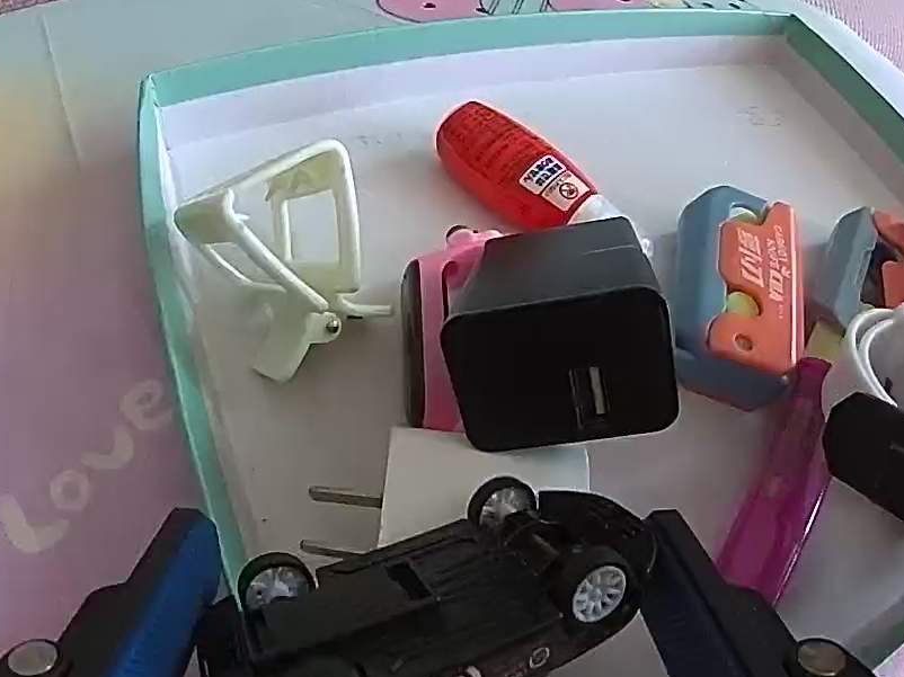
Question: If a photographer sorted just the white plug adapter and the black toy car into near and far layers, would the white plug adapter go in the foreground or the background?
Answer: the background

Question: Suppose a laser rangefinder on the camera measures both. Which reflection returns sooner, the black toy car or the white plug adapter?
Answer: the black toy car

